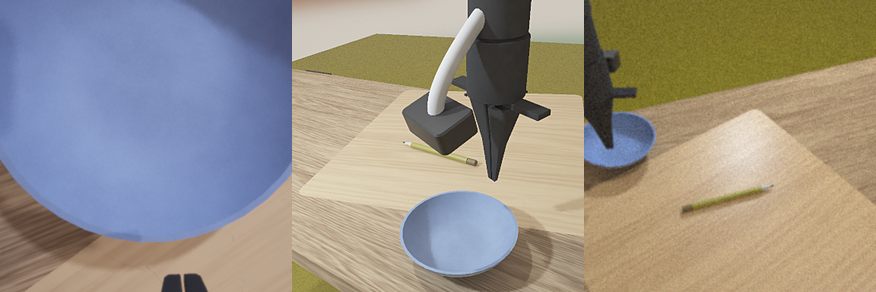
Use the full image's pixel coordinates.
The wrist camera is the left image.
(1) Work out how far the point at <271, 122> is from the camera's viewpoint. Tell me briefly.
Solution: Looks like 13.9 cm.
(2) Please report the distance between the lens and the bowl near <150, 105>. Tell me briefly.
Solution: 14.9 cm or so.
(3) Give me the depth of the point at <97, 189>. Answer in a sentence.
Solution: The point at <97, 189> sits about 14.5 cm away.
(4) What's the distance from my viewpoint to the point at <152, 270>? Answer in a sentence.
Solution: The depth is 17.8 cm.
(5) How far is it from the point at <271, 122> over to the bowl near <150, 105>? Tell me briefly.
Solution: Looks like 5.1 cm.
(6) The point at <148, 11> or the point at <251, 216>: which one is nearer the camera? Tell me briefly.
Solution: Going with the point at <148, 11>.
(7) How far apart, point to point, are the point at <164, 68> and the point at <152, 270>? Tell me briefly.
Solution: Around 10.4 cm, point to point.
